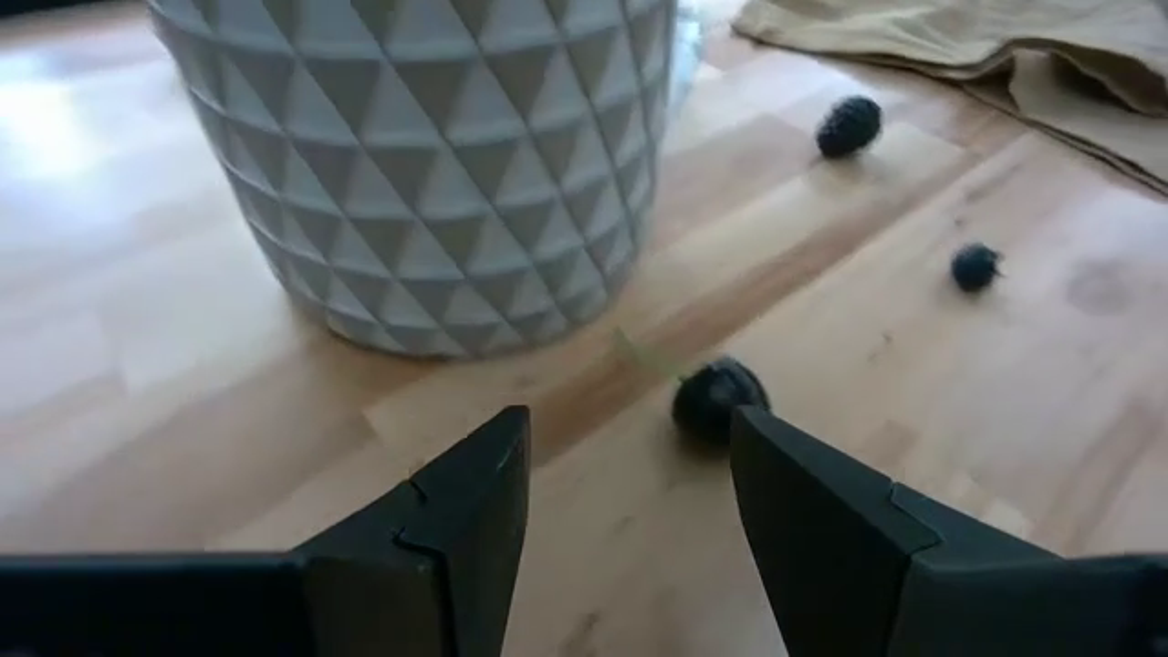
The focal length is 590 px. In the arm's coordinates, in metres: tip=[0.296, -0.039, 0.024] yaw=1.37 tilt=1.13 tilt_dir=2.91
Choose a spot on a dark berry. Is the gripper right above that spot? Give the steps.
Dark berry: pixel (718, 396)
Going straight down, the gripper lands at: (621, 537)
Offset right in the picture: about 0.023 m
Offset up in the picture: about 0.028 m
Picture right, in the arm's axes = (cos(yaw), sin(yaw)) = (cos(1.37), sin(1.37)) = (0.199, 0.980)
Picture up, in the arm's axes = (-sin(yaw), cos(yaw)) = (-0.980, 0.199)
Move = offset right * picture right + offset up * picture up = 0.023 * (0.199, 0.980) + 0.028 * (-0.980, 0.199) = (-0.023, 0.028) m
Goal = tip + move = (0.296, -0.039) + (-0.023, 0.028) = (0.273, -0.011) m
Length of the move = sqrt((-0.023)^2 + 0.028^2) = 0.036 m
Lined up (within 0.02 m)? 0.036 >= 0.02, so no
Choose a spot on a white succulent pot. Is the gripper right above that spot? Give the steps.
White succulent pot: pixel (429, 165)
Going straight down, the gripper lands at: (621, 537)
Offset right in the picture: about -0.044 m
Offset up in the picture: about 0.048 m
Picture right, in the arm's axes = (cos(yaw), sin(yaw)) = (cos(1.37), sin(1.37)) = (0.199, 0.980)
Picture up, in the arm's axes = (-sin(yaw), cos(yaw)) = (-0.980, 0.199)
Move = offset right * picture right + offset up * picture up = -0.044 * (0.199, 0.980) + 0.048 * (-0.980, 0.199) = (-0.056, -0.034) m
Goal = tip + move = (0.296, -0.039) + (-0.056, -0.034) = (0.240, -0.073) m
Length of the move = sqrt((-0.056)^2 + (-0.034)^2) = 0.066 m
Lined up (within 0.02 m)? 0.066 >= 0.02, so no
